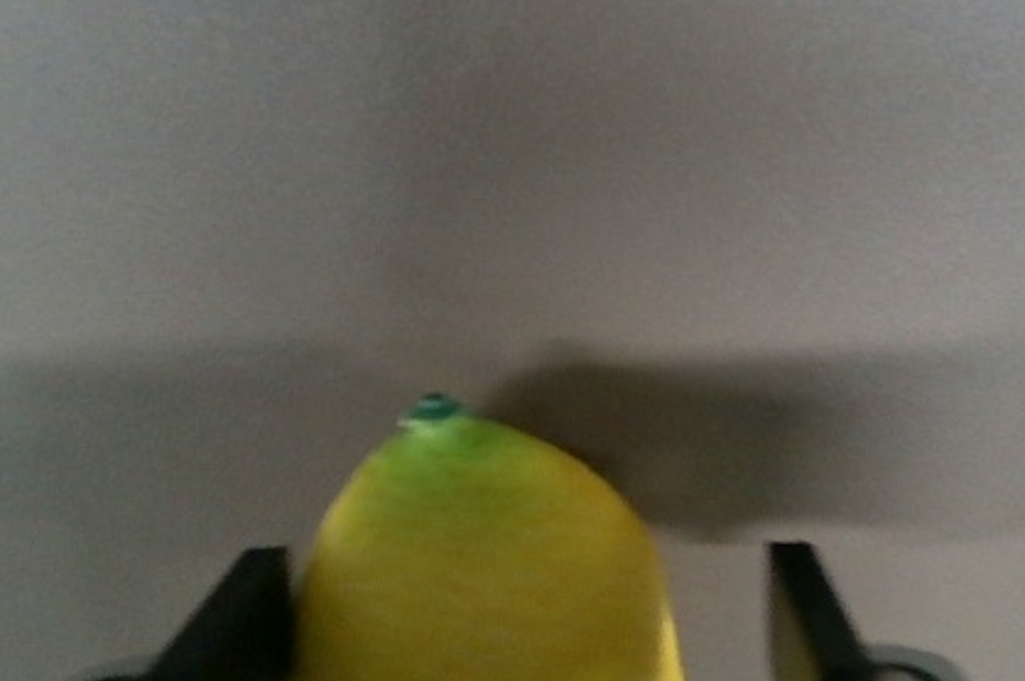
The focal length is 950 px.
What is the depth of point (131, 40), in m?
0.15
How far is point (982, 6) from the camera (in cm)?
13.5
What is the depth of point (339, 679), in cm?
13.4
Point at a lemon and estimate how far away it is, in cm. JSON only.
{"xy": [486, 662], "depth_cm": 13.0}
